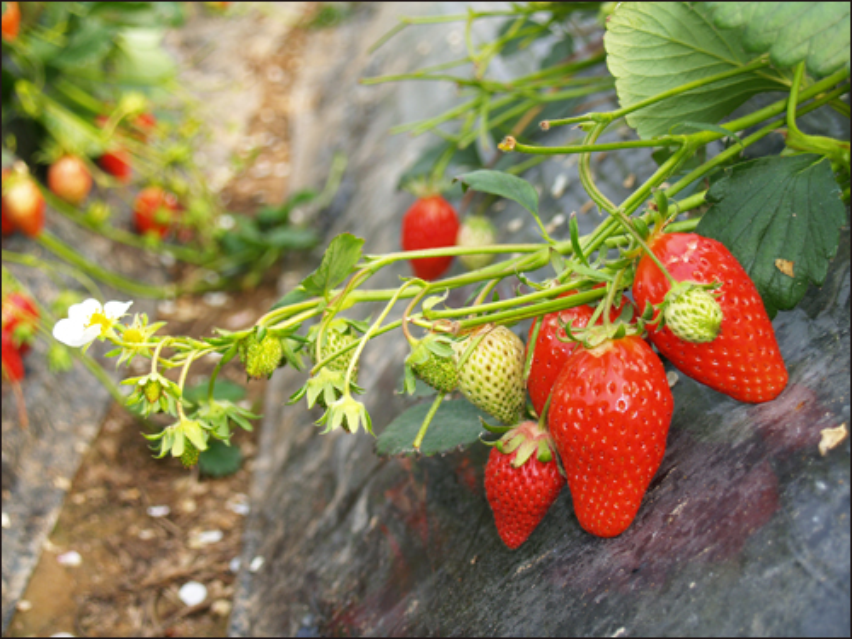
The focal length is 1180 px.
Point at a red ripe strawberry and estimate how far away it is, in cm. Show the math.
Location: (610, 430)
Opposite edges: (602, 535), (617, 339)
Size in pixels = √((617 − 602)² + (535 − 339)²) = 197 px
Actual size ≈ 5.1 cm
Depth = focal length × actual size / size in pixels = 1180 × 5.1 / 197 = 30.5 cm
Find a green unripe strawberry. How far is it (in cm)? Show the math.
Location: (493, 372)
Opposite edges: (481, 328), (508, 425)
Size in pixels = √((508 − 481)² + (425 − 328)²) = 101 px
Actual size ≈ 2.8 cm
Depth = focal length × actual size / size in pixels = 1180 × 2.8 / 101 = 32.7 cm
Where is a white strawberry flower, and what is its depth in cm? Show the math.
Location: (89, 321)
Opposite edges: (53, 336), (132, 302)
Size in pixels = √((132 − 53)² + (336 − 302)²) = 86 px
Actual size ≈ 2.3 cm
Depth = focal length × actual size / size in pixels = 1180 × 2.3 / 86 = 31.6 cm
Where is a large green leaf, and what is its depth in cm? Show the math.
Location: (777, 224)
Opposite edges: (765, 159), (794, 305)
Size in pixels = √((794 − 765)² + (305 − 159)²) = 149 px
Actual size ≈ 4.1 cm
Depth = focal length × actual size / size in pixels = 1180 × 4.1 / 149 = 32.5 cm
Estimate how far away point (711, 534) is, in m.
0.303
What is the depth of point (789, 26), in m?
0.284
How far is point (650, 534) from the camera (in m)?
0.316
